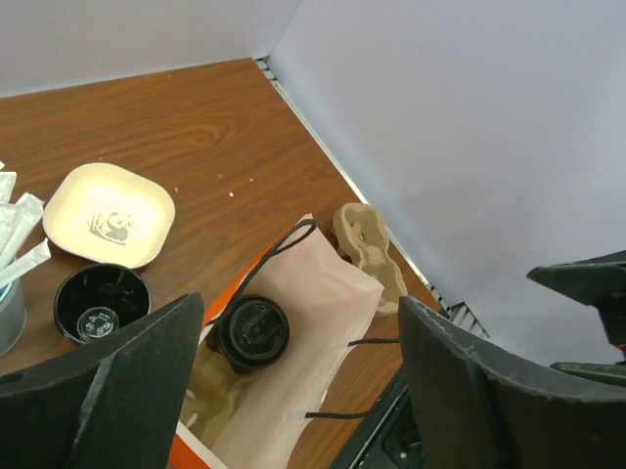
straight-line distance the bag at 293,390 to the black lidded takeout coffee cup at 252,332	12.5 cm
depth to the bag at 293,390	34.5 cm
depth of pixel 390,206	88.9 cm
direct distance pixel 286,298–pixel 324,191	35.5 cm
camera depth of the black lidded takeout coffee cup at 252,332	45.4 cm
